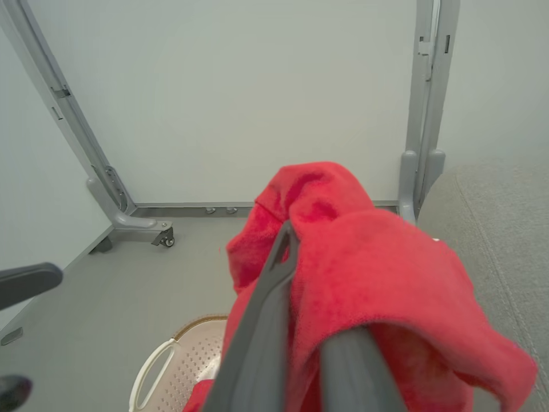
- I need to know: is the point at 198,79 over 560 millimeters from the camera?
- yep
- If I'm looking through this camera, how far away is the point at 155,294? A rough figure will do.
- It's roughly 793 millimeters from the lens.
- Which has the lower depth value, the point at 248,180 or the point at 470,68?
- The point at 470,68 is in front.
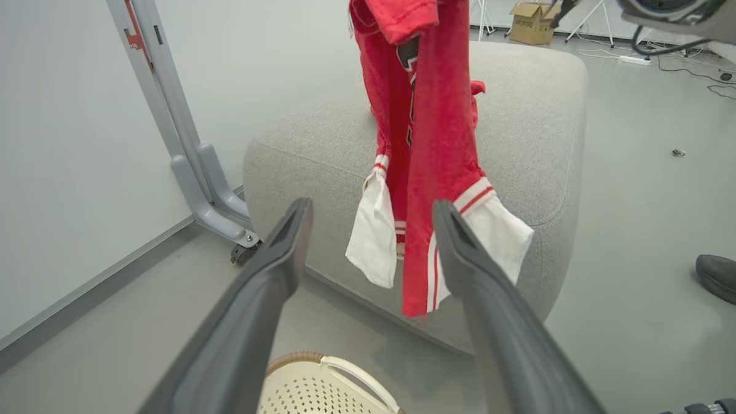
- I need to know: is the point at 565,405 over 22 millimeters from the camera?
- yep
- If I'm looking through this camera, how far away is the point at 363,287? A rough figure will do.
- It's roughly 496 millimeters from the lens.
- Which has the lower depth value, the point at 628,176 or the point at 588,365?
- The point at 588,365 is in front.
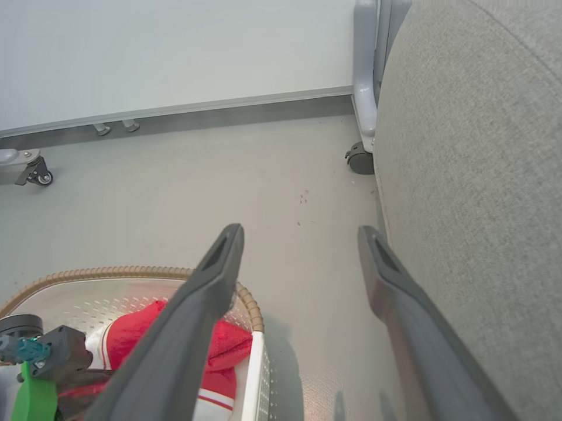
- I need to know: is the point at 291,120 over 1500 millimeters from the camera?
- nope
- If I'm looking through this camera, how far away is the point at 457,200? A rough figure will do.
- It's roughly 157 millimeters from the lens.
- Which has the lower depth value, the point at 199,107 or the point at 525,397?
- The point at 525,397 is in front.
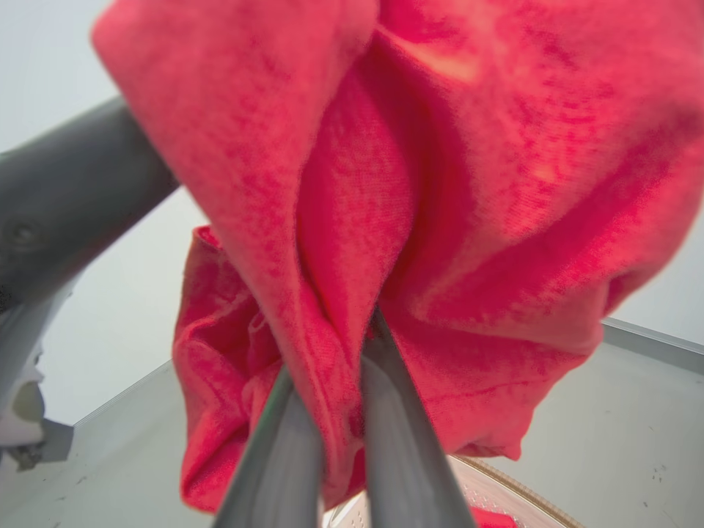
- I need to know: is the point at 556,424 over 490 millimeters from the camera?
- yep
- If I'm looking through this camera, how far away is the point at 66,367? A rough figure will do.
- It's roughly 599 millimeters from the lens.
- Which has the lower depth value, the point at 602,364 or the point at 702,306?
- The point at 702,306 is in front.
